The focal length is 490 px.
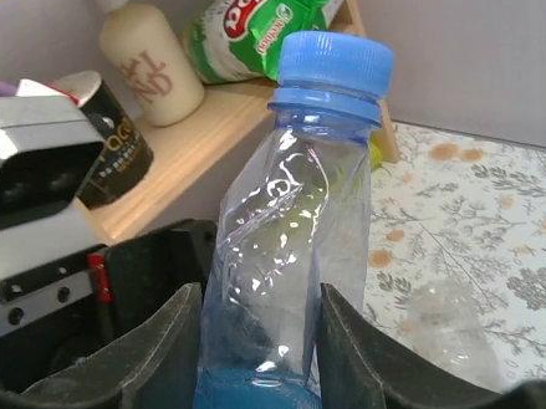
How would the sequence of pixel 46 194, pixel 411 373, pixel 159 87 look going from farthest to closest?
pixel 159 87, pixel 46 194, pixel 411 373

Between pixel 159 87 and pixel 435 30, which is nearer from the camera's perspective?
pixel 159 87

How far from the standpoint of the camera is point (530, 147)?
0.650 m

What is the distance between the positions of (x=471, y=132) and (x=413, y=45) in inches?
5.88

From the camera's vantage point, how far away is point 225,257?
133 millimetres

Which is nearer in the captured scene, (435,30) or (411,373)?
(411,373)

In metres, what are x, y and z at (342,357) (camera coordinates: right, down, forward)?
(0.013, 0.030, 0.093)

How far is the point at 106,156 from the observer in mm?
469

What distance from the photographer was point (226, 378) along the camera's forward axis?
124mm

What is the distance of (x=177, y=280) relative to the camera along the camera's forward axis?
0.220 meters

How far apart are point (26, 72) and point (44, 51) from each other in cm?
3.4

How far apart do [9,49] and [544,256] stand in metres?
0.638

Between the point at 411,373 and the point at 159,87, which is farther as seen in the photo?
the point at 159,87

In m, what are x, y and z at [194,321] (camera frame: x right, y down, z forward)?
(-0.020, 0.029, 0.120)

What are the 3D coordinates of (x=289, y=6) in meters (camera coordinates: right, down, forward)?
(0.015, -0.191, 0.485)

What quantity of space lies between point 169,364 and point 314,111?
0.248 feet

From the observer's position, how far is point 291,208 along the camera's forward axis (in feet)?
0.433

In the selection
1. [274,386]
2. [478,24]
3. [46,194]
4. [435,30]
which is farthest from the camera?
[435,30]

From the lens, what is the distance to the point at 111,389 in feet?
0.230

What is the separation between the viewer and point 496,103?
0.653 m

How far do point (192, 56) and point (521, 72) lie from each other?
0.395 metres

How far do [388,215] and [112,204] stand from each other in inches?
13.56

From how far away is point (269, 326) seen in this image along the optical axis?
126mm
